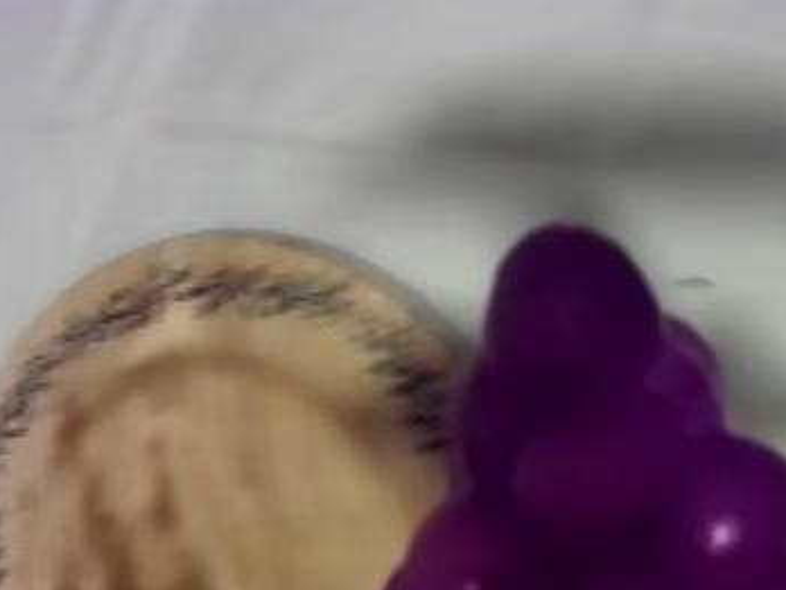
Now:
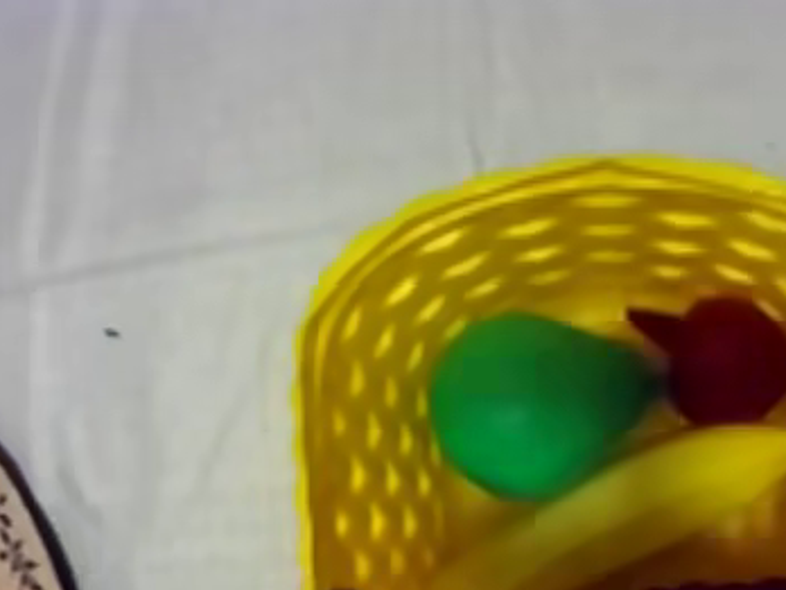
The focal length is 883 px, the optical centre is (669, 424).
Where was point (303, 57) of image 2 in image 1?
out of view
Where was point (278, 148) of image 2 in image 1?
out of view
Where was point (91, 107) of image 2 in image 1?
out of view
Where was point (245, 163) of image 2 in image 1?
out of view
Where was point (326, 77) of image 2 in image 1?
out of view
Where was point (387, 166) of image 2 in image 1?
out of view
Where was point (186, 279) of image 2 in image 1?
out of view
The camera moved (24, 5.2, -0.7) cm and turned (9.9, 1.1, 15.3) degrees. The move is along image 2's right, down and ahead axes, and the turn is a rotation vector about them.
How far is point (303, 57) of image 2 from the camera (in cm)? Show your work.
In image 1: out of view, so can't triangulate
Estimated depth: about 35.0 cm
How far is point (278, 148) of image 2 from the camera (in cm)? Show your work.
In image 1: out of view, so can't triangulate
Estimated depth: about 34.6 cm
